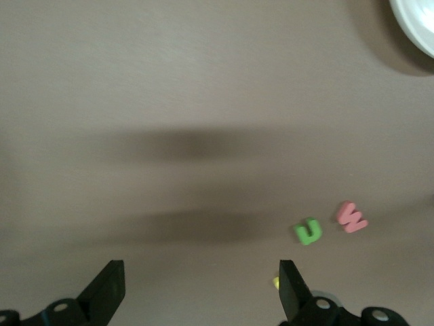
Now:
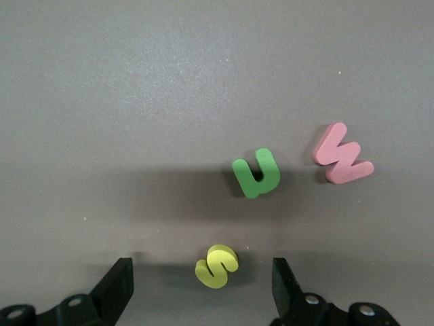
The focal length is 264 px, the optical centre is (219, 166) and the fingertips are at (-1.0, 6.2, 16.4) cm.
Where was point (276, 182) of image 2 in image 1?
[319, 236]
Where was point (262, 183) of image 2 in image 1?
[312, 237]
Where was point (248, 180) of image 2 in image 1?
[304, 236]
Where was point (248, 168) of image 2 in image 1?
[305, 230]
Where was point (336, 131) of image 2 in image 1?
[349, 207]
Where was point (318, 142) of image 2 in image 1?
[339, 212]
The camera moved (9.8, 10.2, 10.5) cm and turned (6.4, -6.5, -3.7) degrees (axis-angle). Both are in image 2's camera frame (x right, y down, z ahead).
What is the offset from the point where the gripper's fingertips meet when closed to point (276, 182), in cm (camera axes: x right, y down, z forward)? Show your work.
In image 1: (319, 236)
Lens distortion: small
With the camera's turn undone = (319, 236) rotated by (-6.4, 6.5, 3.7) degrees = (354, 281)
Parallax in y = 281 - 182 = 99 px
Pixels from centre = 281 - 166 = 115 px
Depth = (focal length * move down - pixels from centre * move ahead) / parallax = (264 * 10.2 - 115 * 10.5) / 99 = (2692.8 - 1207.5) / 99 = 1485.3 / 99 = 15.0 cm
Right of the camera = (x - centre x) * depth / focal length = (276 - 219) * 15.0 / 264 = 3.2 cm
Down from the camera = (y - centre y) * depth / focal length = (182 - 166) * 15.0 / 264 = 0.9 cm
From the fingertips = (right, down, depth) - fingertips = (3.2, 0.9, 15.0) - (-1.0, 6.2, 16.4) = (4.2, -5.3, -1.4) cm
Is that point where the fingertips would close? no
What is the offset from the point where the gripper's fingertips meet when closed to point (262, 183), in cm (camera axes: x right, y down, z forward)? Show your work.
In image 1: (312, 237)
Lens distortion: small
With the camera's turn undone = (312, 237) rotated by (-6.4, 6.5, 3.7) degrees = (345, 282)
Parallax in y = 282 - 183 = 99 px
Pixels from centre = 282 - 166 = 116 px
Depth = (focal length * move down - pixels from centre * move ahead) / parallax = (264 * 10.2 - 116 * 10.5) / 99 = (2692.8 - 1218) / 99 = 1474.8 / 99 = 14.9 cm
Right of the camera = (x - centre x) * depth / focal length = (262 - 219) * 14.9 / 264 = 2.4 cm
Down from the camera = (y - centre y) * depth / focal length = (183 - 166) * 14.9 / 264 = 1.0 cm
From the fingertips = (right, down, depth) - fingertips = (2.4, 1.0, 14.9) - (-1.0, 6.2, 16.4) = (3.4, -5.2, -1.5) cm
Is that point where the fingertips would close? no
